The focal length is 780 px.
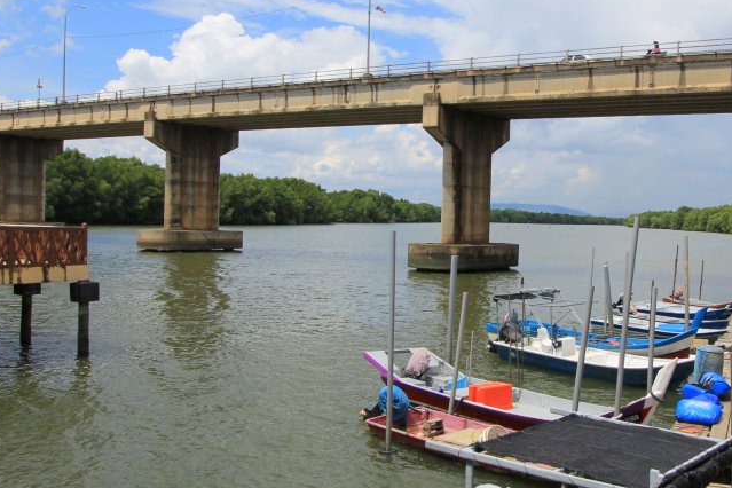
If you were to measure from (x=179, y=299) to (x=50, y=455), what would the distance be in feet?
84.2

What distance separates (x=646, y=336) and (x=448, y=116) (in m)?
32.3

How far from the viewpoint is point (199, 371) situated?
24.3 metres

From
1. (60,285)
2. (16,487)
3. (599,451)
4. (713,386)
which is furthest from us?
(60,285)

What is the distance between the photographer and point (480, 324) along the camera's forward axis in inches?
1337

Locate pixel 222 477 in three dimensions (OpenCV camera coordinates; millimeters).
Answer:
(-2619, 4369, 15172)

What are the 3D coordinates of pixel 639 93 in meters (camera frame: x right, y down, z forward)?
(16.88, -9.33, 45.91)

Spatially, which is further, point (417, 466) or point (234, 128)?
point (234, 128)

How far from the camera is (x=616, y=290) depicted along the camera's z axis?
4980 cm

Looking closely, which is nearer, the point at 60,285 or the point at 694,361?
the point at 694,361

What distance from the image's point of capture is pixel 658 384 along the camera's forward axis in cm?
1510

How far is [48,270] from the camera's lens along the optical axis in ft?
79.3

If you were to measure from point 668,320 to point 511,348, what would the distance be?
42.2ft

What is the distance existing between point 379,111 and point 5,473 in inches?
1978

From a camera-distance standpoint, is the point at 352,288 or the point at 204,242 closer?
the point at 352,288

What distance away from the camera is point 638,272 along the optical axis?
241 feet

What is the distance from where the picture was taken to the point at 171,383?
22.8 m

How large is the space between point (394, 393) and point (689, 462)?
10.6 meters

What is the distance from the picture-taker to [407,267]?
2463 inches

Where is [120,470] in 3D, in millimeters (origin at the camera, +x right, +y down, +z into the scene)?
(-4578, 4300, 15675)

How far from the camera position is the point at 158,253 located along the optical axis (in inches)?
2889

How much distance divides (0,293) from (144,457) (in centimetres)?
3092

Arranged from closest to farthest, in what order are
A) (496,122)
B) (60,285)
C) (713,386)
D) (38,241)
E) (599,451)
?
1. (599,451)
2. (713,386)
3. (38,241)
4. (60,285)
5. (496,122)
